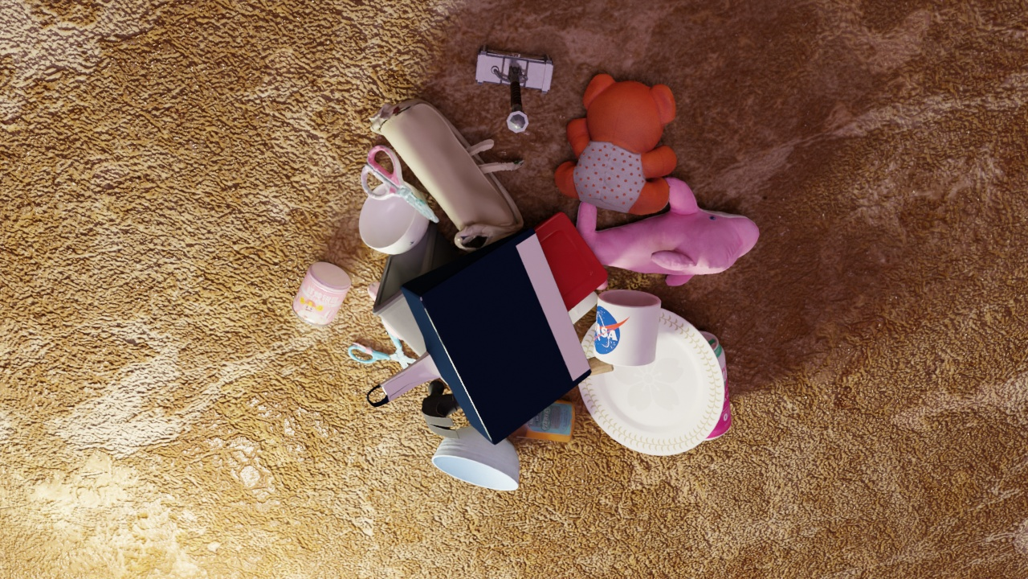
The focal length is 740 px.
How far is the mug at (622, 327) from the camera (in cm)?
109.9
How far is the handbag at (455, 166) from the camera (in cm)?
97.7
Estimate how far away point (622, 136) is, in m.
0.947
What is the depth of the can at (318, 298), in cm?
111.0
